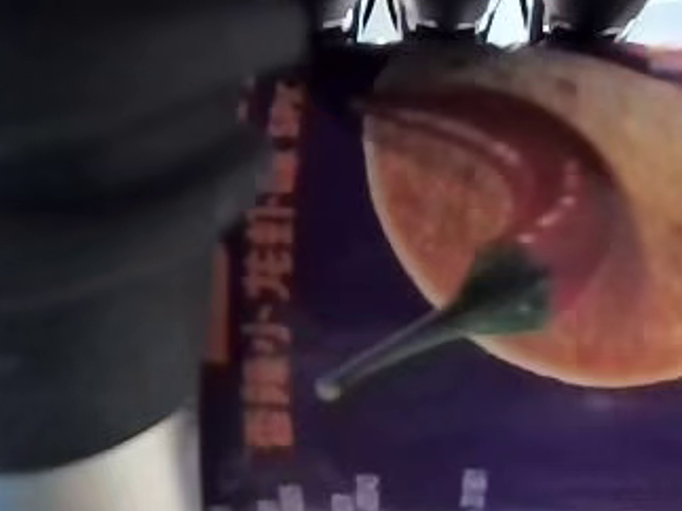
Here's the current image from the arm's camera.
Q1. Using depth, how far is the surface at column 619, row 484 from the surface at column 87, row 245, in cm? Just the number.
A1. 7

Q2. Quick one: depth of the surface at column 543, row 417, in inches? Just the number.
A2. 3

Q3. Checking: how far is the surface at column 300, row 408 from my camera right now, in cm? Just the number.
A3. 8

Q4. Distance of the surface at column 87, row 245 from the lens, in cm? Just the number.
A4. 5

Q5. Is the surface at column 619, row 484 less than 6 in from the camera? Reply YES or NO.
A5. YES

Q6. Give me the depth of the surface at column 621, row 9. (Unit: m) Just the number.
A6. 0.09

